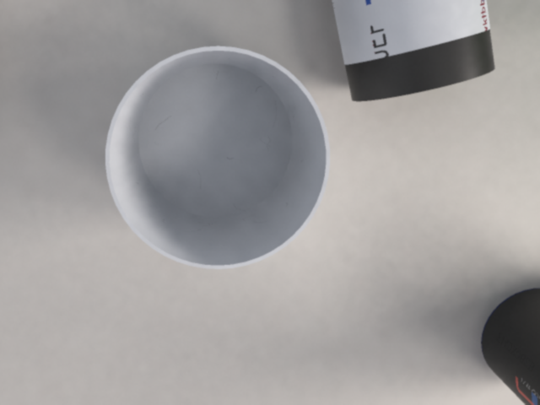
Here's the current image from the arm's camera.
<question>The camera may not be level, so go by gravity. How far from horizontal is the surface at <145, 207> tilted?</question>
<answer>87°</answer>
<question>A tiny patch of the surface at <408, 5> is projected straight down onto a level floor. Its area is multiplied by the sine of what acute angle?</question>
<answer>71°</answer>
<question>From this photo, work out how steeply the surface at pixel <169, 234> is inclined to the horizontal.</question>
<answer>88°</answer>
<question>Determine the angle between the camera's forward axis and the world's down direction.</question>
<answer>15°</answer>
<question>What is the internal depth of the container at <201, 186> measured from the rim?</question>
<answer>58mm</answer>
